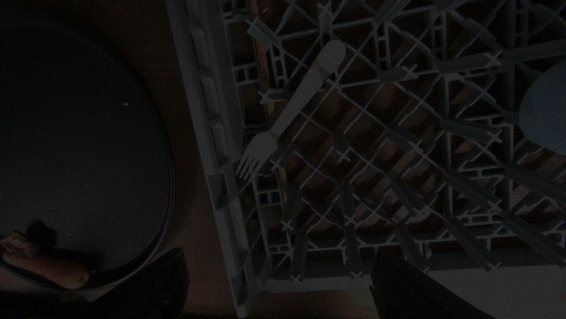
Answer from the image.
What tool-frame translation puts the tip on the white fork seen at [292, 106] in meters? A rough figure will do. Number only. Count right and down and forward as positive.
+0.01, +0.00, +0.20

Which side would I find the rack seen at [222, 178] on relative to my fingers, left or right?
left

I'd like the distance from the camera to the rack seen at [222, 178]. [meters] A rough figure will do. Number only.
0.25

